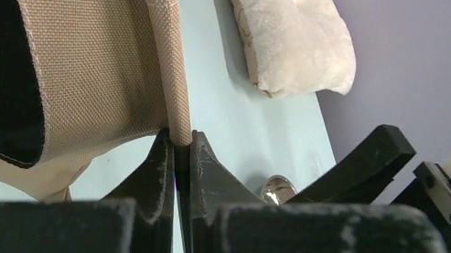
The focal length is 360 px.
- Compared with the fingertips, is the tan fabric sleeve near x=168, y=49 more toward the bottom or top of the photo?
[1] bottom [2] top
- 2
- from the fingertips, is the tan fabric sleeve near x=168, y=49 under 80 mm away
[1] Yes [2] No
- 1
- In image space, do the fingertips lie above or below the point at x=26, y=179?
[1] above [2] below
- 1
